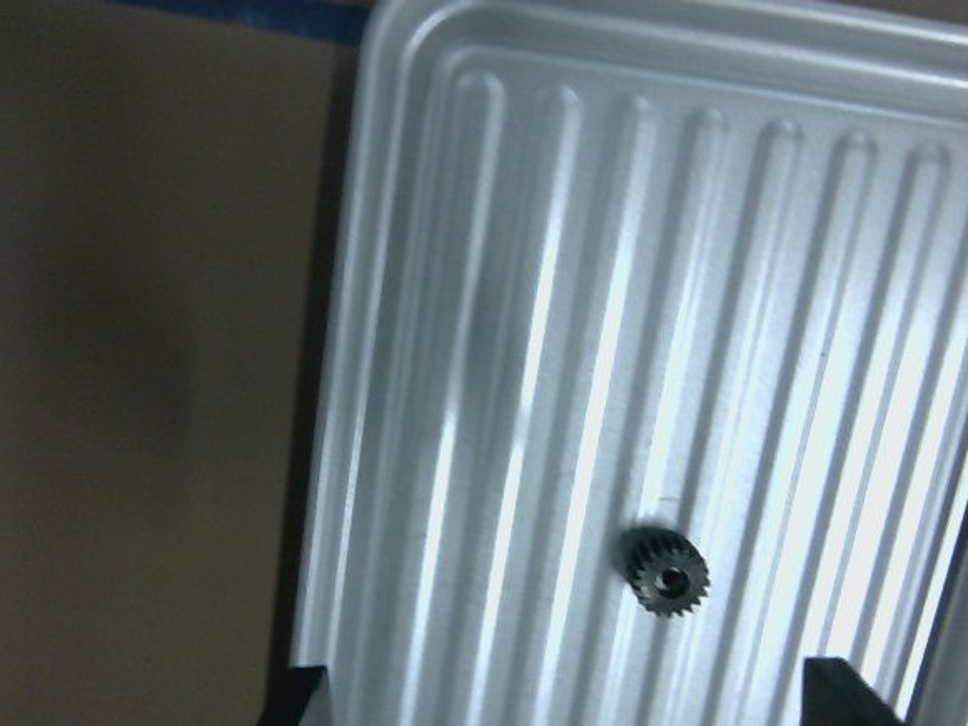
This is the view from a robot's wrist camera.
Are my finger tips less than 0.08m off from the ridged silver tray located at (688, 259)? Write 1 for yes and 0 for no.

0

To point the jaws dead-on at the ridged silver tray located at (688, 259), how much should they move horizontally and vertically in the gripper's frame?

right by 0.038m, then up by 0.090m

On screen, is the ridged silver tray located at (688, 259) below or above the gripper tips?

above

